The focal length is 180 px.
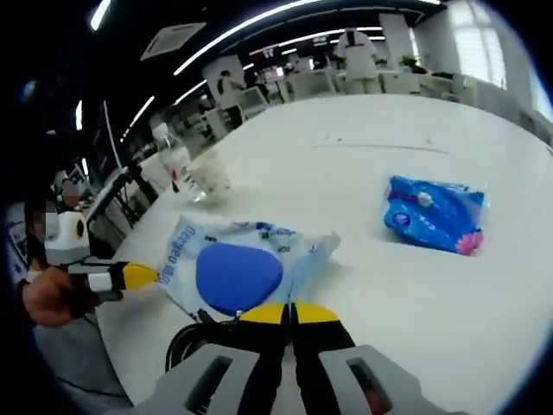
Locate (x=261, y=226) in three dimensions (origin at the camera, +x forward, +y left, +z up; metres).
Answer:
(0.203, 0.027, -0.011)

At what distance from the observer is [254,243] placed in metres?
0.20

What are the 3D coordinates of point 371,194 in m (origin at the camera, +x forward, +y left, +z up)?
(0.222, -0.113, 0.028)

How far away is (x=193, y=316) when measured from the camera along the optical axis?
16.2cm

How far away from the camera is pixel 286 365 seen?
0.11 m

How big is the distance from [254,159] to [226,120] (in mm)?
3811

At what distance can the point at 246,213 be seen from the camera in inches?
10.79

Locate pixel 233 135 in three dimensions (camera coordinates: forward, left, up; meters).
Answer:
(0.683, 0.214, 0.334)

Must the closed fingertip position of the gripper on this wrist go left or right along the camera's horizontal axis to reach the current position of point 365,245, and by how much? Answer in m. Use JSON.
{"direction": "right", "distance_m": 0.071}

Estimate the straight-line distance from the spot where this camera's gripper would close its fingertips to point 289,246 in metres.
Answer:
0.05

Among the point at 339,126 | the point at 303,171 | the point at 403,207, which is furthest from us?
the point at 339,126

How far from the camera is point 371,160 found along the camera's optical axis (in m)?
0.28

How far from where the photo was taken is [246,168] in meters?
0.39

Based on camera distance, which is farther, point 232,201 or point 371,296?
point 232,201

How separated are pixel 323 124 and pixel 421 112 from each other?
1.104 ft

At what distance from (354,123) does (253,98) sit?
2.49 metres

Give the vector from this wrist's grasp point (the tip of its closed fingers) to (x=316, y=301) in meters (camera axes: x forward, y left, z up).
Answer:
(0.022, -0.017, -0.021)

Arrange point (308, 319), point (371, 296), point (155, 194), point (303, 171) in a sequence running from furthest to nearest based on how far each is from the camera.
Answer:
point (155, 194) > point (303, 171) > point (371, 296) > point (308, 319)

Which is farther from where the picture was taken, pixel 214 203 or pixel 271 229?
pixel 214 203

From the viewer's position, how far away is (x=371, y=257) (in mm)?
164

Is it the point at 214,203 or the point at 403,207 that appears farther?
the point at 214,203

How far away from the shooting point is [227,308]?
0.493ft

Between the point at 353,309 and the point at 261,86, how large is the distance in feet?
9.47

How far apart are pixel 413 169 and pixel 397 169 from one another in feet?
0.10

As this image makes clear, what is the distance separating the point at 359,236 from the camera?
18.5 centimetres

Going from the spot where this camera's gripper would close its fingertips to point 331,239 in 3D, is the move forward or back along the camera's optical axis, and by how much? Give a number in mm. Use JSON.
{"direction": "forward", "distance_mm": 30}

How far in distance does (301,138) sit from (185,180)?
288mm
